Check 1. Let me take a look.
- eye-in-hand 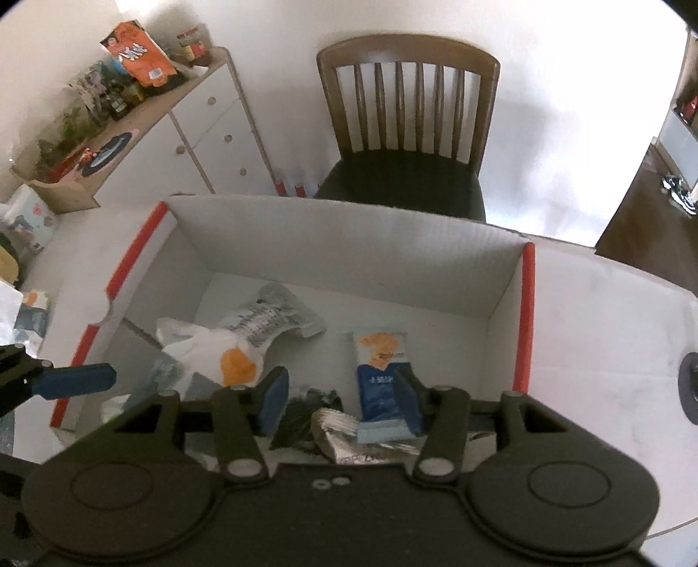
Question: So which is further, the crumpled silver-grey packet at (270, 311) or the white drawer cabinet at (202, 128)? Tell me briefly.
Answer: Looks like the white drawer cabinet.

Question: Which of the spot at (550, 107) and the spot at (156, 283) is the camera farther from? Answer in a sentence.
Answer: The spot at (550, 107) is the farther one.

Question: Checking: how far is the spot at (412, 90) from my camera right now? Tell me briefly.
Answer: Approximately 671 mm.

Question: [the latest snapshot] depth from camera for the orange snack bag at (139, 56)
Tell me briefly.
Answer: Maybe 497 mm.

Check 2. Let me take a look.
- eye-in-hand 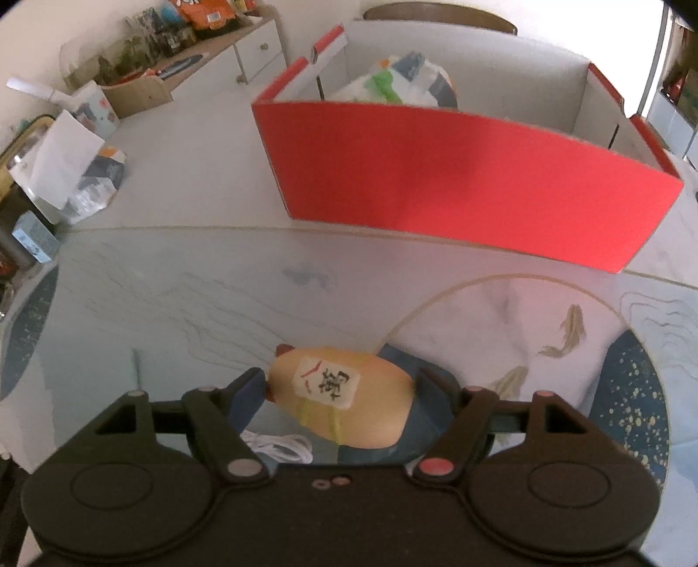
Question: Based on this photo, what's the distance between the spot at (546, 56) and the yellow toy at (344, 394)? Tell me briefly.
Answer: 344 mm

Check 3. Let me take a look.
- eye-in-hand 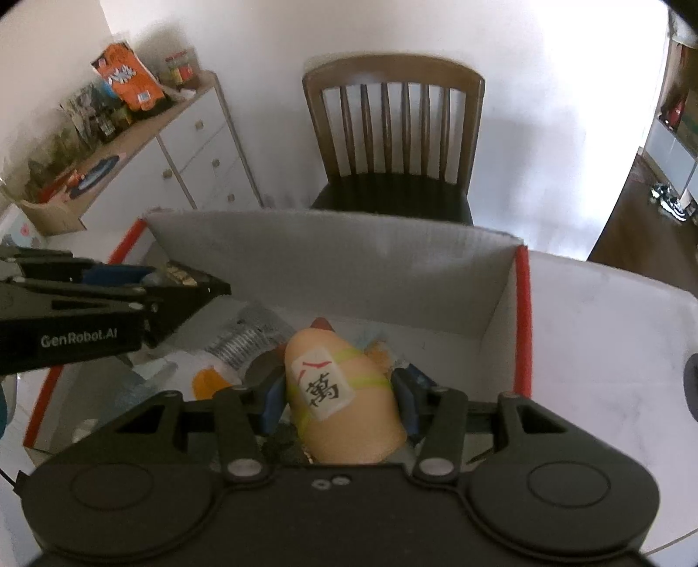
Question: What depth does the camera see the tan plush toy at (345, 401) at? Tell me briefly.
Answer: Roughly 103 mm from the viewpoint.

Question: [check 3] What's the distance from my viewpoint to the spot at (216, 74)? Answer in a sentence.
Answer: It's about 690 mm away.

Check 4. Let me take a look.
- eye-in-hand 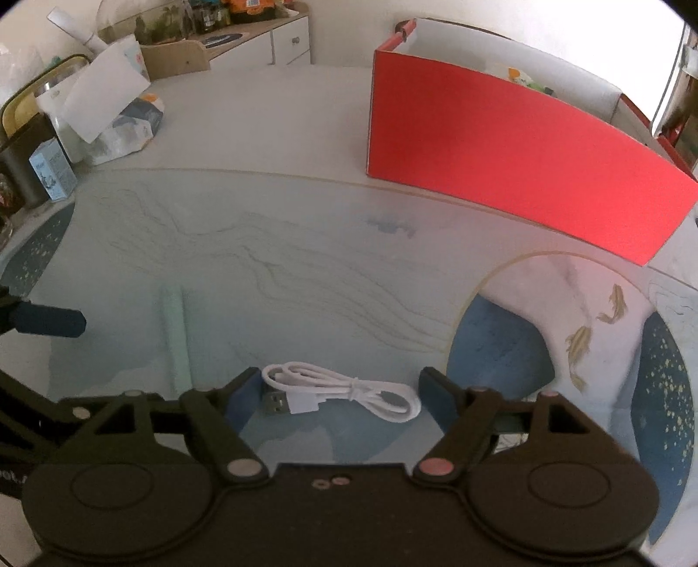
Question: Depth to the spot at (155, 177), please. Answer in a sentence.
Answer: I'd say 254 mm.

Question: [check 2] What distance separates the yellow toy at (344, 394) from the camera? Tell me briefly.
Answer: Around 130 mm.

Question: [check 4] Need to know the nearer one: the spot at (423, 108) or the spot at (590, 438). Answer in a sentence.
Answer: The spot at (590, 438) sits closer.

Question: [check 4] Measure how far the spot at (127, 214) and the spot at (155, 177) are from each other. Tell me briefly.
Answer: About 48 mm apart.

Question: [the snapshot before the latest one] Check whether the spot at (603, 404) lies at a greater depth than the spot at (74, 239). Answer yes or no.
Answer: No.

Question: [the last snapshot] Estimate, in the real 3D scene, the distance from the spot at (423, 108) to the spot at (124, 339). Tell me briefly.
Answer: roughly 233 mm

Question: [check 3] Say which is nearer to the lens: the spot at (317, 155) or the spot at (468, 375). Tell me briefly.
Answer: Closer: the spot at (468, 375)

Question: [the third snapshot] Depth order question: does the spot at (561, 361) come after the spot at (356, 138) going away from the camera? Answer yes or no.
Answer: No.

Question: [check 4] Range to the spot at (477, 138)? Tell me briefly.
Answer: Close to 176 mm.

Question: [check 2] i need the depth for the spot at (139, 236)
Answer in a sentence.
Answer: I'd estimate 269 mm.

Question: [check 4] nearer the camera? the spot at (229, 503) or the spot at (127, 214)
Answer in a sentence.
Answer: That would be the spot at (229, 503).

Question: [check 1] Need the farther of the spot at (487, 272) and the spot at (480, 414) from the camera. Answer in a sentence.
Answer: The spot at (487, 272) is farther.

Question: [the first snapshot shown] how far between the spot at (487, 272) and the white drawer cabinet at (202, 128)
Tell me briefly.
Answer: Approximately 767 mm.

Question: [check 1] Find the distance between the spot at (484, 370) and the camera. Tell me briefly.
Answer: About 208 mm from the camera.

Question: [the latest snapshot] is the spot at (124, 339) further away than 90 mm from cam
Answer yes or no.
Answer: Yes.

